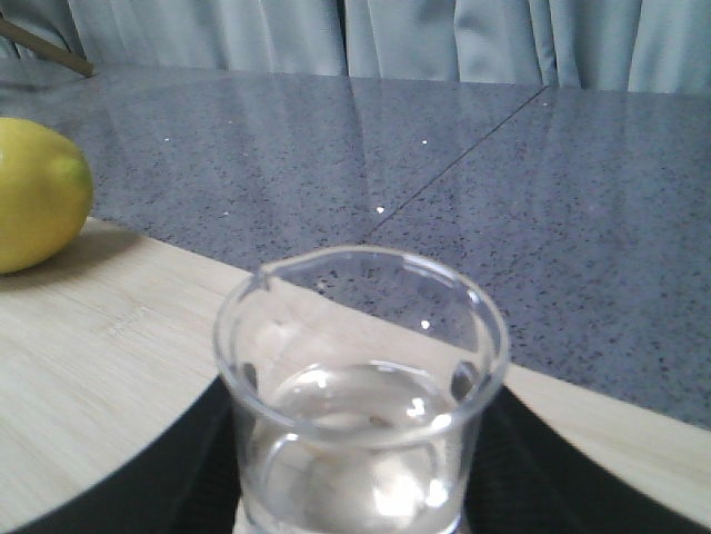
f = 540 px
The distance between the lens and the point at [513, 235] is 10.0 inches.
The distance between the lens and the point at [286, 151] is 15.4 inches.
The distance between the lens and the point at [472, 398] is 4.0 inches.
The distance between the lens and the point at [422, 378] is 5.3 inches.
The distance between the lens and the point at [656, 308] is 7.8 inches.
The distance between the lens and the point at [306, 21] is 21.9 inches.
From the viewpoint of this photo, the point at [523, 335] is 7.7 inches away.
